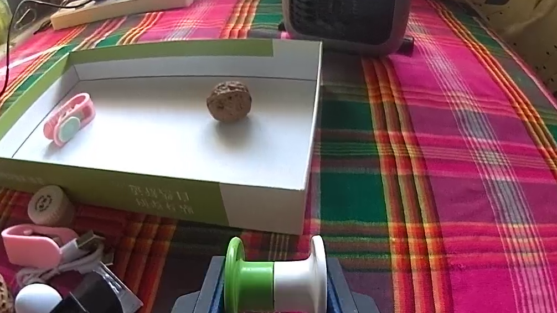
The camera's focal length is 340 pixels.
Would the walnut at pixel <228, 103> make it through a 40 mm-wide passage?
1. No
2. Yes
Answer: 2
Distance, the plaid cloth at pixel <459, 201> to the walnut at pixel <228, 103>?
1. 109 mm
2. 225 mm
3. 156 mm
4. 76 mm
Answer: 3
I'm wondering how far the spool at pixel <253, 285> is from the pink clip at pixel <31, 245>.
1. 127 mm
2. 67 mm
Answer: 1
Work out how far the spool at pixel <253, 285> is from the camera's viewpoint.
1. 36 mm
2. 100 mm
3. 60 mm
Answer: 2
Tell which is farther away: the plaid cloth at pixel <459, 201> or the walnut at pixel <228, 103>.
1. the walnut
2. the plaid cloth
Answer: 1
